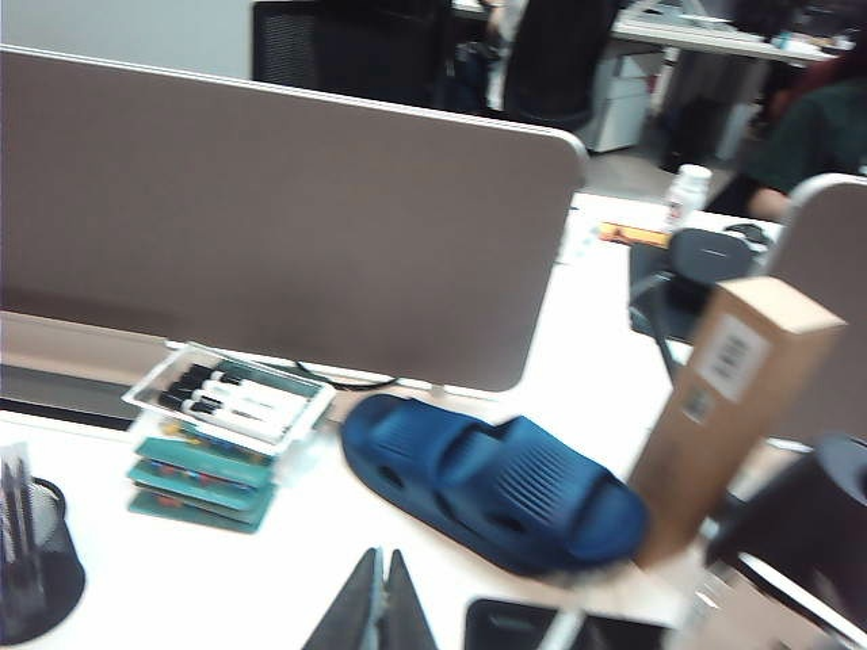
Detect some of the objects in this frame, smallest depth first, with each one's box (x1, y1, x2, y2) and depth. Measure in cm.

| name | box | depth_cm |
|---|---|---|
| brown cardboard box | [630, 276, 845, 566] | 44.8 |
| black mesh pen holder | [0, 478, 85, 646] | 47.3 |
| black cylindrical object | [707, 435, 867, 627] | 51.1 |
| blue slipper | [343, 394, 646, 574] | 54.6 |
| clear plastic tray | [123, 343, 335, 456] | 59.9 |
| gray desk divider | [761, 175, 867, 441] | 60.6 |
| black marker | [186, 364, 303, 408] | 63.1 |
| gray desk divider | [1, 46, 585, 390] | 64.8 |
| white bottle | [664, 164, 711, 233] | 115.6 |
| black office chair | [252, 0, 450, 106] | 156.4 |
| black office chair | [504, 0, 620, 131] | 219.7 |

